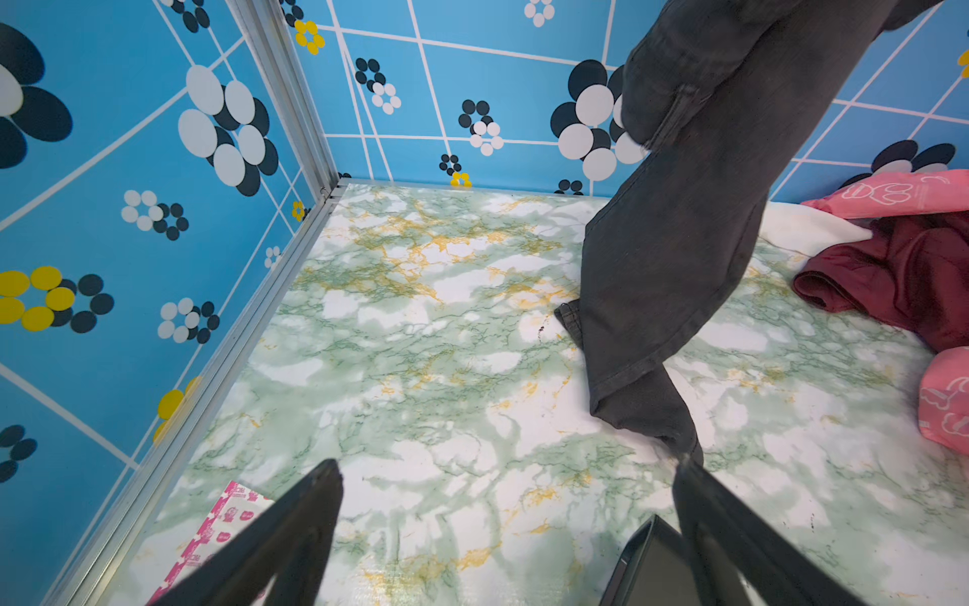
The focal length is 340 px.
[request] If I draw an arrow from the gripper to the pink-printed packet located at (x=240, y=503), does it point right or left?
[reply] left
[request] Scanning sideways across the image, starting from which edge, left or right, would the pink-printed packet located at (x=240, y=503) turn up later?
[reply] right
